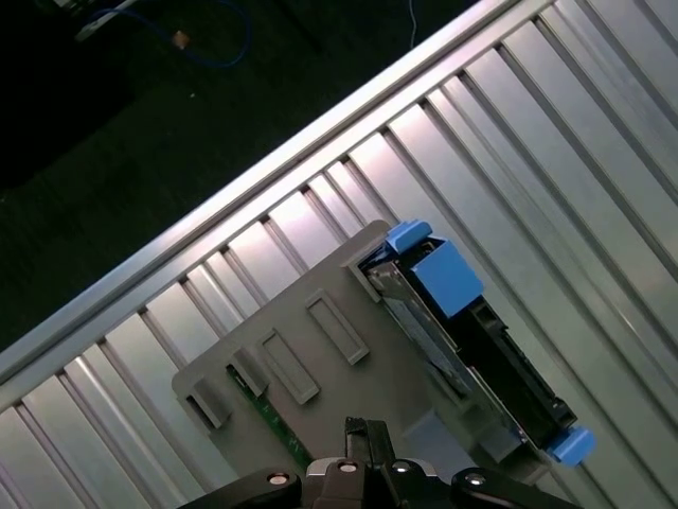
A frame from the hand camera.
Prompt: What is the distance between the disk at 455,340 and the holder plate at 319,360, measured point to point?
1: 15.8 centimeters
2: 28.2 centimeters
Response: 1

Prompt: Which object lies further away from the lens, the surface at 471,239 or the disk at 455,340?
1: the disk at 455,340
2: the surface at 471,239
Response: 2

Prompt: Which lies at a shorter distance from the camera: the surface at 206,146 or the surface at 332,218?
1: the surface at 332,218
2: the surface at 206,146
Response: 1

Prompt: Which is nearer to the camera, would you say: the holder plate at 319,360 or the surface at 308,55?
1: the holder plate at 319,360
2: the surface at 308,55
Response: 1

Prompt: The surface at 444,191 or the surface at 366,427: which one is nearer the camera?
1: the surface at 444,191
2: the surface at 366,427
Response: 2

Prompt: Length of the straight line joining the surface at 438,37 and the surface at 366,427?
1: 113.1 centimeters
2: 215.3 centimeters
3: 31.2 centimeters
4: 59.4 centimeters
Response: 3

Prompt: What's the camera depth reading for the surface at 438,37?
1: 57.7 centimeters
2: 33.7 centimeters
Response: 2

